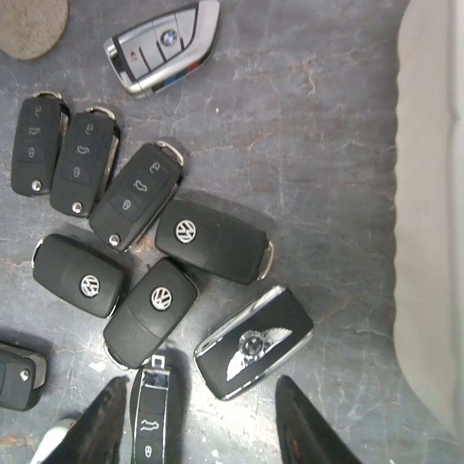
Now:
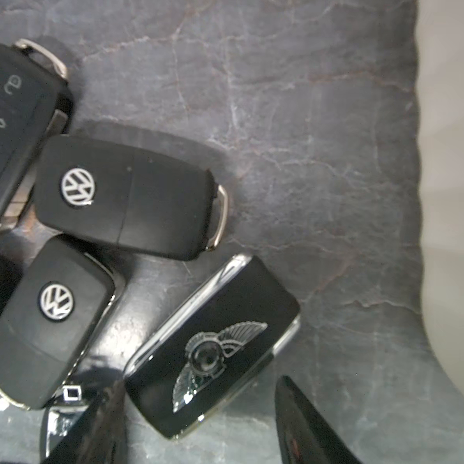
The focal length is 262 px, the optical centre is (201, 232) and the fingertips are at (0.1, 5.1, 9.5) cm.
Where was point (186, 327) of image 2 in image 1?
[242, 325]
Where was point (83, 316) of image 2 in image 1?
[176, 310]
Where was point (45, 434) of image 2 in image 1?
[138, 386]
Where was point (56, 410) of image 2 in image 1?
[145, 371]
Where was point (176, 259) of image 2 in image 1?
[238, 283]
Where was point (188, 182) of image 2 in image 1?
[252, 238]
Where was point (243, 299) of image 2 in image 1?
[278, 313]
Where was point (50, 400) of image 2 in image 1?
[142, 364]
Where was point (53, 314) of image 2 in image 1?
[158, 306]
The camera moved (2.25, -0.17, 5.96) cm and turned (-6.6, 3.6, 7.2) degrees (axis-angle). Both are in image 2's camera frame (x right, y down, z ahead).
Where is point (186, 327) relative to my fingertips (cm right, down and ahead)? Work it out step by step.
Match in image 1: (242, 325)
Lens distortion: small
Corrected for the turn = (242, 325) rotated by (6.6, -3.6, -7.2) degrees = (233, 287)
Disparity in x = 233 − 186 = 47 px
Pixels from centre = 233 − 201 = 32 px
Depth = (focal length × move right − pixels from centre × move ahead) ÷ disparity = (262 × 2.25 − 32 × 5.96) ÷ 47 = (589.5 − 190.72) ÷ 47 = 398.78 ÷ 47 = 8.5 cm
Right of the camera ≈ -0.5 cm
Down from the camera ≈ 2.9 cm
From the fingertips = (right, down, depth) − fingertips = (-0.5, 2.9, 8.5) − (0.1, 5.1, 9.5) = (-0.6, -2.2, -1.0) cm
Between the fingers? no
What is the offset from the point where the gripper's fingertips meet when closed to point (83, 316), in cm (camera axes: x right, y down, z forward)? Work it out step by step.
Match in image 1: (176, 310)
Lens distortion: small
Corrected for the turn = (176, 310) rotated by (6.6, -3.6, -7.2) degrees = (168, 282)
Disparity in x = 168 − 83 = 85 px
Pixels from centre = 168 − 201 = -33 px
Depth = (focal length × move right − pixels from centre × move ahead) ÷ disparity = (262 × 2.25 − (-33) × 5.96) ÷ 85 = (589.5 − (-196.68)) ÷ 85 = 786.18 ÷ 85 = 9.2 cm
Right of the camera ≈ -4.1 cm
Down from the camera ≈ 2.8 cm
From the fingertips = (right, down, depth) − fingertips = (-4.1, 2.8, 9.2) − (0.1, 5.1, 9.5) = (-4.2, -2.3, -0.3) cm
Between the fingers? no
